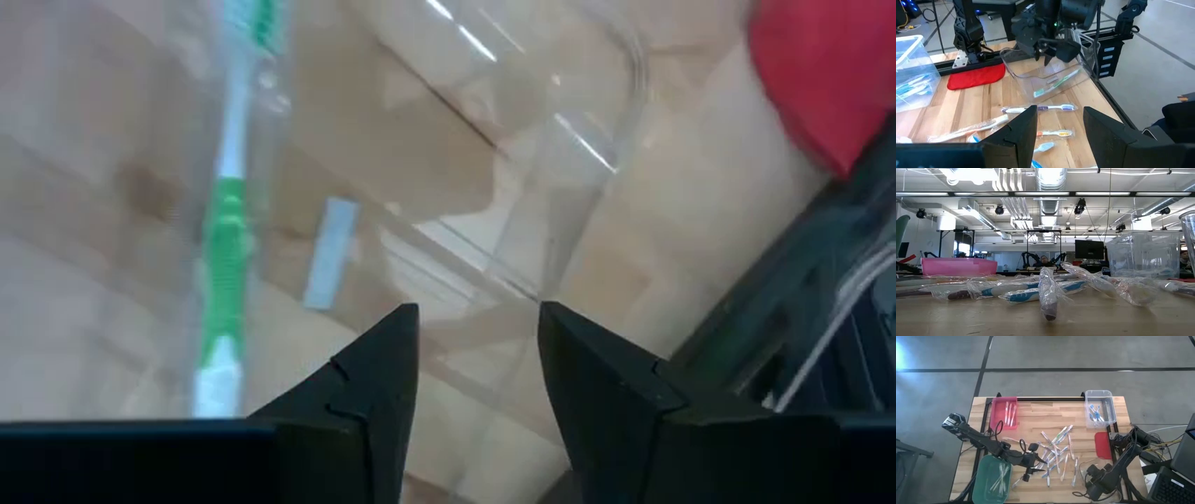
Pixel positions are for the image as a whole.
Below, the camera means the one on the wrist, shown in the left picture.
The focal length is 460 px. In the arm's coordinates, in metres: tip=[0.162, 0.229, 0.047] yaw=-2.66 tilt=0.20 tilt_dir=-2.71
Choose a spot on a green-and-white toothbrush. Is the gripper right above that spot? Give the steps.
Green-and-white toothbrush: at (224, 253)
Where the gripper would land: (444, 246)
Gap right in the image ≈ -0.069 m
Gap up in the image ≈ 0.006 m
Image right, in the arm's axes = (cos(yaw), sin(yaw)) = (cos(-2.66), sin(-2.66)) = (-0.886, -0.463)
Image up, in the arm's axes = (-sin(yaw), cos(yaw)) = (0.463, -0.886)
Move = gap right × image right + gap up × image up = -0.069 × (-0.886, -0.463) + 0.006 × (0.463, -0.886) = (0.064, 0.027) m
Target = tip + move = (0.162, 0.229) + (0.064, 0.027) = (0.226, 0.256) m
Distance to move = √(0.064² + 0.027²) = 0.069 m
Lined up (within 0.02 m)? 0.069 ≥ 0.02, so no
